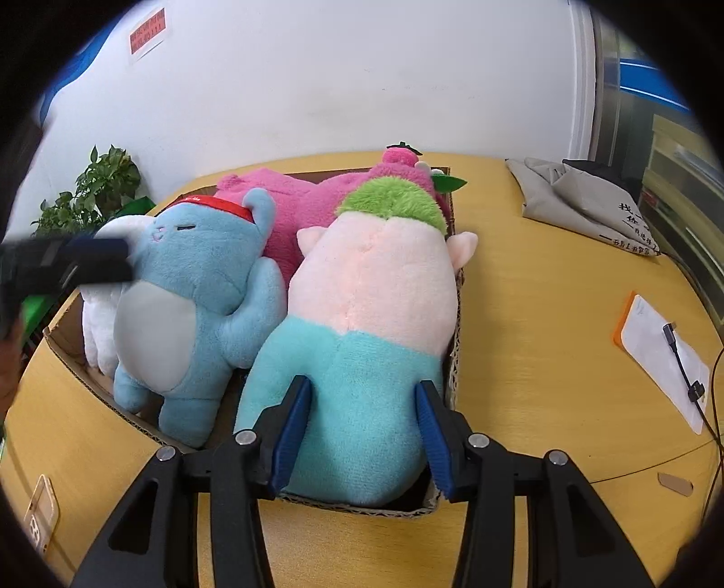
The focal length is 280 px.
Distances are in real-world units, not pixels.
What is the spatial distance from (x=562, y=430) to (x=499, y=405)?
0.060m

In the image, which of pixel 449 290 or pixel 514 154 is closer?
pixel 449 290

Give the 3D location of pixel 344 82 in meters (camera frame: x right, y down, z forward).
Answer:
(-0.052, -0.628, 0.563)

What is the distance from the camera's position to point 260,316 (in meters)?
0.185

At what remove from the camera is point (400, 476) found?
0.098 meters

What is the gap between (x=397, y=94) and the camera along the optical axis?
0.570 meters

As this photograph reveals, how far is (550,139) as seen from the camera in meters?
0.541

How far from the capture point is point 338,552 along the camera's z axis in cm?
12.6

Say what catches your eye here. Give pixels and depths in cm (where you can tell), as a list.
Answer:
- yellow wooden table (543,317): 24.1 cm
- white plush (102,326)
- magenta plush (294,204): 22.6 cm
- orange-edged tablet (661,358)
- blue plush cat (195,308): 16.9 cm
- grey cloth bag (584,204): 34.3 cm

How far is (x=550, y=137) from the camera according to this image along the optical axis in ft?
1.762

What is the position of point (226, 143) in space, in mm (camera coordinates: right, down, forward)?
(-468, -580, 736)

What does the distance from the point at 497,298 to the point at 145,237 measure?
32.8cm

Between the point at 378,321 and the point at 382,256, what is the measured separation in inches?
1.34

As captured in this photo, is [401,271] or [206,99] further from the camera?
[206,99]

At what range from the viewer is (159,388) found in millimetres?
153

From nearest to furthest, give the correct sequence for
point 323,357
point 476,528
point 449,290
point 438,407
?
point 476,528
point 438,407
point 323,357
point 449,290

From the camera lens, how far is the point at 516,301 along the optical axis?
259 mm

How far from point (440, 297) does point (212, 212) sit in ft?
0.581
